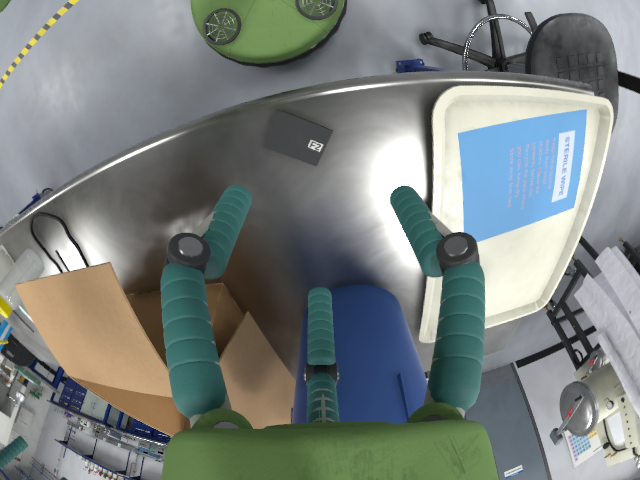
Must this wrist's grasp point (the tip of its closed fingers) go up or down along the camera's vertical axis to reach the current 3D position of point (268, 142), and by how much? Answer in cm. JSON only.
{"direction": "up", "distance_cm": 11.8}

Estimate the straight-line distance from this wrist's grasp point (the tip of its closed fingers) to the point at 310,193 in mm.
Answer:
237

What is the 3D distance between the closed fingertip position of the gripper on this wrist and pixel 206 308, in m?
0.071

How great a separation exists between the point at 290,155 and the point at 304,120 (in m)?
0.047

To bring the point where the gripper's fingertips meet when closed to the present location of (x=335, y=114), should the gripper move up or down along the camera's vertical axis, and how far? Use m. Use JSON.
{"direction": "up", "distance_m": 0.148}

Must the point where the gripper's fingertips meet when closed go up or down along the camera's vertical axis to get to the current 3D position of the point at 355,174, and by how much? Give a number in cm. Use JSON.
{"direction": "up", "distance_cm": 8.6}

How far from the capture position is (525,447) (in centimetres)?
200.4

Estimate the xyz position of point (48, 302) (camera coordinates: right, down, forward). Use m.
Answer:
(-0.395, 0.091, 0.247)

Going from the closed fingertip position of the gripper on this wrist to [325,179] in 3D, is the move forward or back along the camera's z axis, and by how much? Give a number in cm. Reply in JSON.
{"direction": "forward", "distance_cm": 21.6}

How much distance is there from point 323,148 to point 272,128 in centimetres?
6.5

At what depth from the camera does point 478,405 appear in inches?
106.65

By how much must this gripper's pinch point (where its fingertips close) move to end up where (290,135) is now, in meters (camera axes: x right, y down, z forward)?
(-0.035, -0.125, 0.173)

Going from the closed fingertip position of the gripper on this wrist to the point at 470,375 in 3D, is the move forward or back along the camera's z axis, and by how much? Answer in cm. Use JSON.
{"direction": "back", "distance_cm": 7.8}

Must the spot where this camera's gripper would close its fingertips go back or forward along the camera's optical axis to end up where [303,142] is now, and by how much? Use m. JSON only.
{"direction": "forward", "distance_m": 0.179}

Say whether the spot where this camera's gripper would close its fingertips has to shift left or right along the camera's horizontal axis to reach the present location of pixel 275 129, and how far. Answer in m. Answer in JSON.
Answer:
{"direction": "left", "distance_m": 0.052}

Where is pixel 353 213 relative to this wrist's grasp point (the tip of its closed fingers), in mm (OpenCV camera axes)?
(46, -39, 248)

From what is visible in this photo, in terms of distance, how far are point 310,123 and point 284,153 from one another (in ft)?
0.161

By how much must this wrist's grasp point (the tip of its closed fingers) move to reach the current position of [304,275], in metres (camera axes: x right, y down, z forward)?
(-0.026, 0.057, 0.321)

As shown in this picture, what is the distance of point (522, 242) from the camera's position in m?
0.416

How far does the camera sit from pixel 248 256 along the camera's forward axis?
423 millimetres
